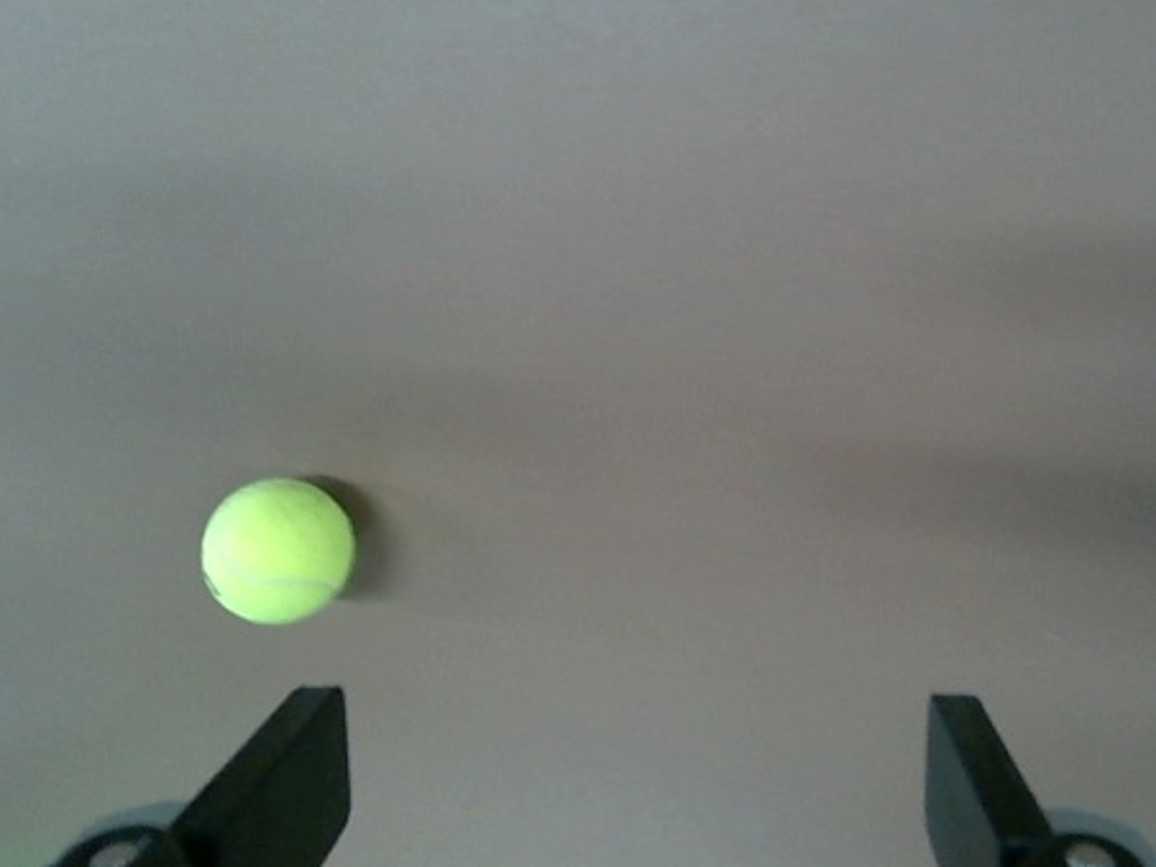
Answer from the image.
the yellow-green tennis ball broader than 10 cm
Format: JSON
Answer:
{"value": false}
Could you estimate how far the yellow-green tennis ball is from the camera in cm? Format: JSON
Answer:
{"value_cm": 45.8}
